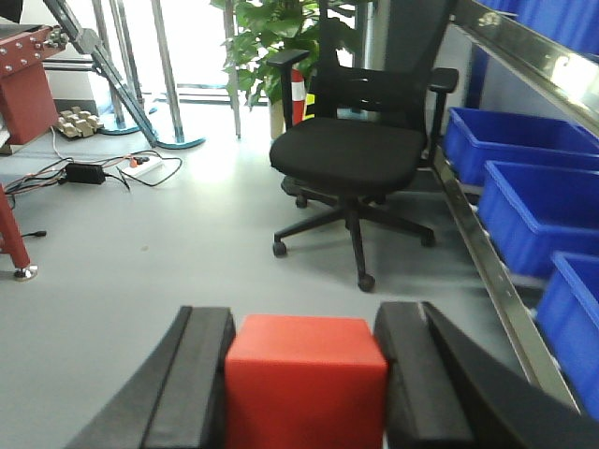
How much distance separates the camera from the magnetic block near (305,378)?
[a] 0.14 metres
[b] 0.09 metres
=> [b]
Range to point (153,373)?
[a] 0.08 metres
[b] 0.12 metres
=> [a]
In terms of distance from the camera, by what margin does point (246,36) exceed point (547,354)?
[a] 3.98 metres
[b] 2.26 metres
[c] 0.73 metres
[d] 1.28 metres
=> [d]
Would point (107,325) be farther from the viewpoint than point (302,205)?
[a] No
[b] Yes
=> [a]
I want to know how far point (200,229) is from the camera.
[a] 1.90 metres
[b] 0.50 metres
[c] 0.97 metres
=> [a]
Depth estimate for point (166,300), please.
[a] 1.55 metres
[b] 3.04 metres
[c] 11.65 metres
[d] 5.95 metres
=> [a]
